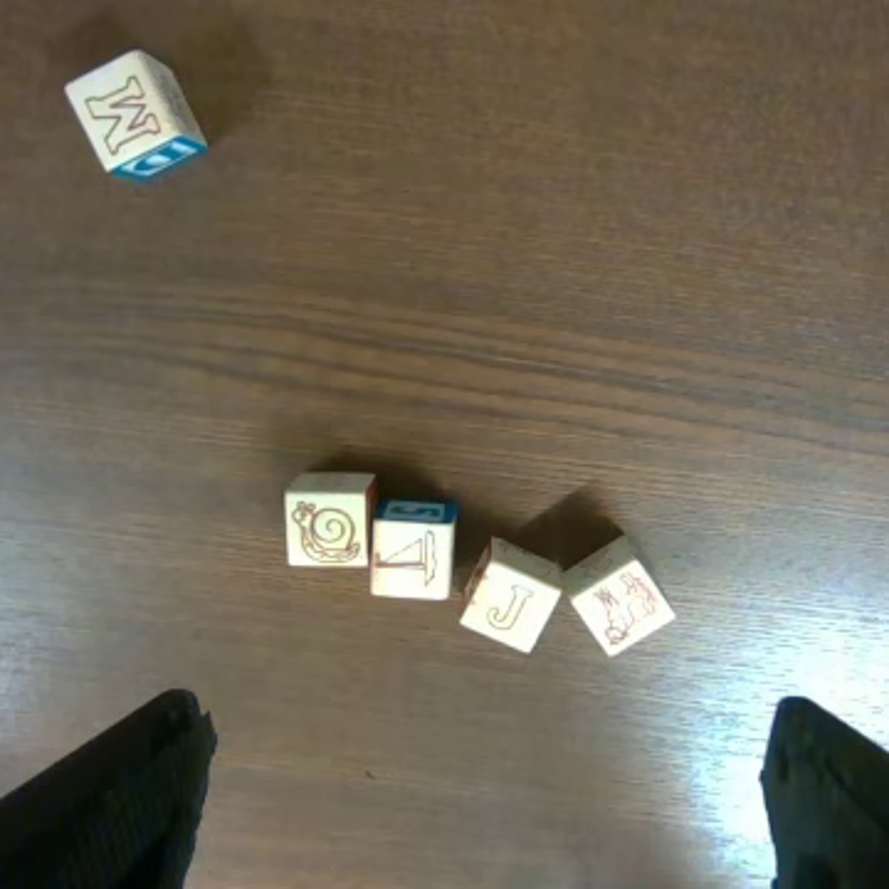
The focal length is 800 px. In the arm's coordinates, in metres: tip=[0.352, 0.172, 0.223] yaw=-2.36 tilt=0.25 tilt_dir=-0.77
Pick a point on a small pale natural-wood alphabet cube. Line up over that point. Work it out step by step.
Small pale natural-wood alphabet cube: at (327, 495)
Going straight down, the gripper lands at: (488, 424)
Gap right in the image ≈ -0.059 m
Gap up in the image ≈ -0.022 m
Image right, in the arm's axes = (cos(yaw), sin(yaw)) = (cos(-2.36), sin(-2.36)) = (-0.710, -0.704)
Image up, in the arm's axes = (-sin(yaw), cos(yaw)) = (0.704, -0.710)
Move = gap right * image right + gap up * image up = -0.059 * (-0.710, -0.704) + (-0.022) * (0.704, -0.710) = (0.026, 0.057) m
New position = tip + move = (0.352, 0.172) + (0.026, 0.057) = (0.378, 0.229) m
Distance to move = sqrt(0.026^2 + 0.057^2) = 0.063 m
Lined up before moving (within 0.02 m)? 0.063 >= 0.02, so no
